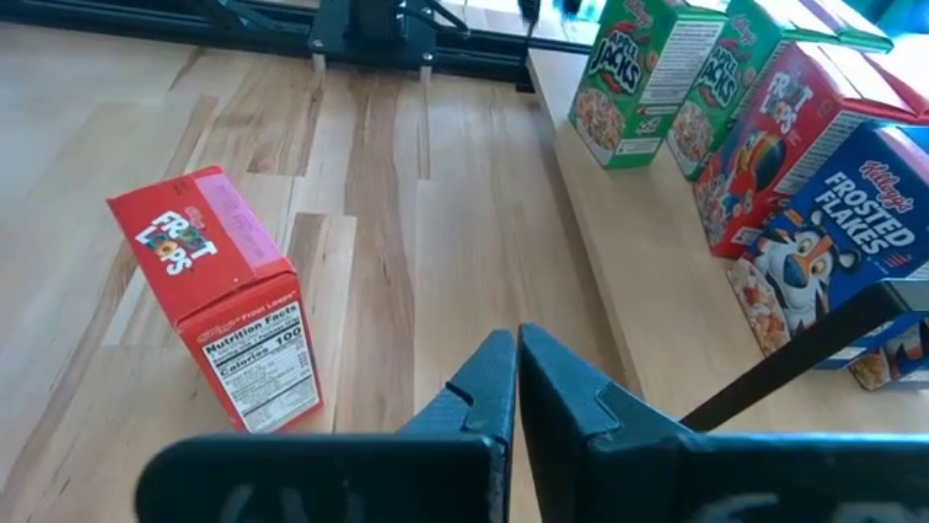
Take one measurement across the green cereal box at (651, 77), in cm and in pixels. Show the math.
True size ≈ 7.5 cm
Endpoints: (594, 47), (684, 95)
Apparent size = √((684 - 594)² + (95 - 47)²) = 102 px
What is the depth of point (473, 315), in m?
0.31
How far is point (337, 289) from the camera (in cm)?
30.8
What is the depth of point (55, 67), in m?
0.40
